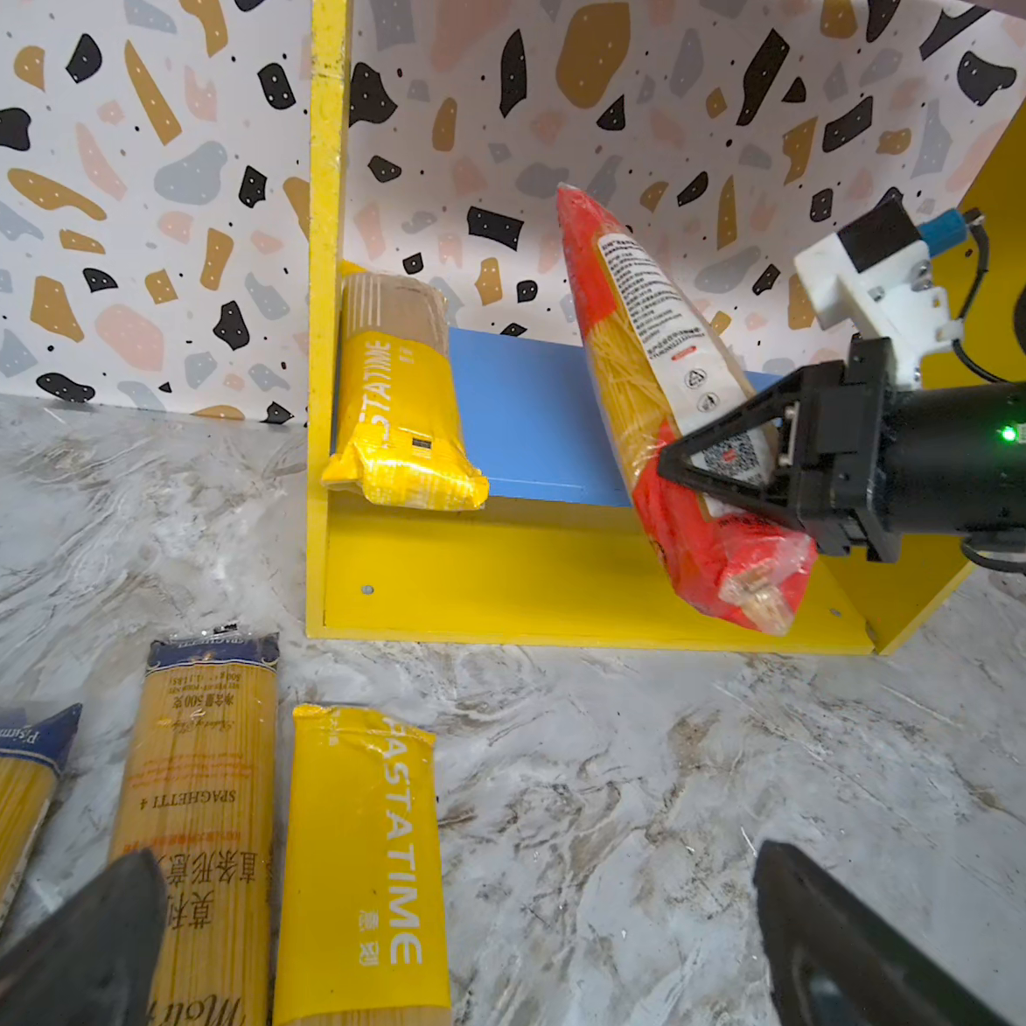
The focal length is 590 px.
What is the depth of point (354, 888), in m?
0.285
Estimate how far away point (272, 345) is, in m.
0.577
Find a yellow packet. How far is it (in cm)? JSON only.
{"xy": [401, 457], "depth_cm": 29.4}
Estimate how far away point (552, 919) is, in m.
0.319
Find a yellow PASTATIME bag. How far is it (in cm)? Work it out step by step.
Pixel: (361, 949)
Opposite edges: (285, 877), (440, 877)
Span in the image = 440 − 285 = 155 px
Real span ≈ 7.7 cm
Distance from the camera = focal length × real span / span in the image = 590 × 7.7 / 155 = 29.3 cm
